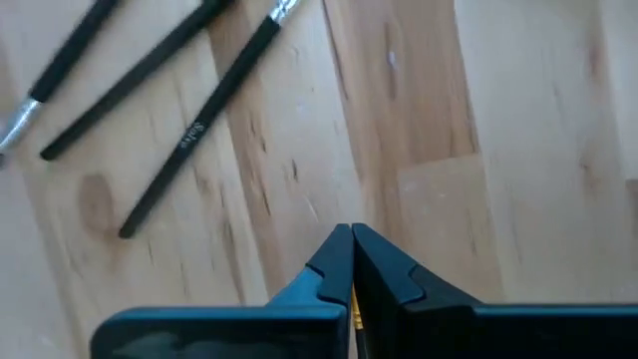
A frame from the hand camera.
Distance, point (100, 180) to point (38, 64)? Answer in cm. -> roughly 5.4 cm
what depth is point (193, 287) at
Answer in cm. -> roughly 13.1 cm
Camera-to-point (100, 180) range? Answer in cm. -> roughly 13.2 cm
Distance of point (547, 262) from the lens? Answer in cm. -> roughly 11.3 cm
